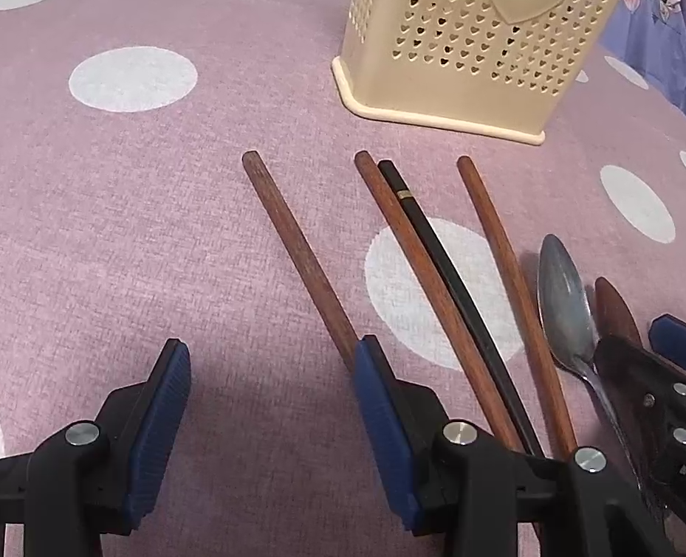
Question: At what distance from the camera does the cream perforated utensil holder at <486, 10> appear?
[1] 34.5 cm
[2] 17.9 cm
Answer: [2] 17.9 cm

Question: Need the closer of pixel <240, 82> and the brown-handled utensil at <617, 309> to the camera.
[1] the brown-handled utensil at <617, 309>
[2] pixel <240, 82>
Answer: [1] the brown-handled utensil at <617, 309>

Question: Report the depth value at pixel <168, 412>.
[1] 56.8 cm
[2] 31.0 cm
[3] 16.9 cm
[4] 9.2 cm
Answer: [4] 9.2 cm

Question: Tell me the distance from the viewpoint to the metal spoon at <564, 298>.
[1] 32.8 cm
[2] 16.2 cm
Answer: [2] 16.2 cm

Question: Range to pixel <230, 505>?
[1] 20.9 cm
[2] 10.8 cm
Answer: [2] 10.8 cm

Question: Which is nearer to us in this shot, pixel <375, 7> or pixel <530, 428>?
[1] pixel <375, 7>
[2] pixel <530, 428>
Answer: [2] pixel <530, 428>

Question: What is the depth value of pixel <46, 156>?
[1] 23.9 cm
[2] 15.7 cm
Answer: [2] 15.7 cm

